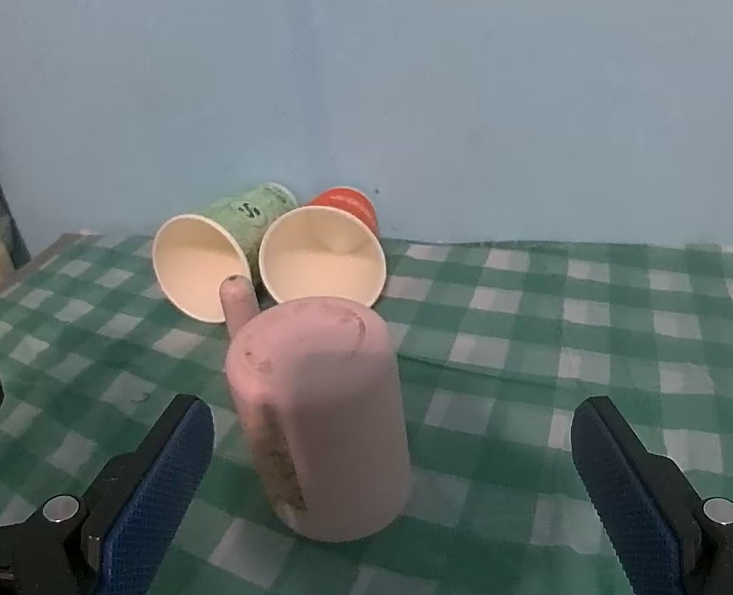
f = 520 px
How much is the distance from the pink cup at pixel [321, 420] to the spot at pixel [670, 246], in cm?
37 cm.
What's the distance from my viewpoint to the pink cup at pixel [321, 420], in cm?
19 cm.
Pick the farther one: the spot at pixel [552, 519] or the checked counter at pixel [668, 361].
The checked counter at pixel [668, 361].
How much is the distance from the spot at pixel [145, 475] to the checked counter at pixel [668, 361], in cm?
32 cm.
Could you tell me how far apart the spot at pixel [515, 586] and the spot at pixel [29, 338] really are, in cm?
43 cm.
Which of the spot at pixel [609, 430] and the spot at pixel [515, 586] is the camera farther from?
The spot at pixel [515, 586].
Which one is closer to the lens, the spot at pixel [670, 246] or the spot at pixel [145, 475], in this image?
The spot at pixel [145, 475].
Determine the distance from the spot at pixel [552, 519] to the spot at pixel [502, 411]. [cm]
8 cm.
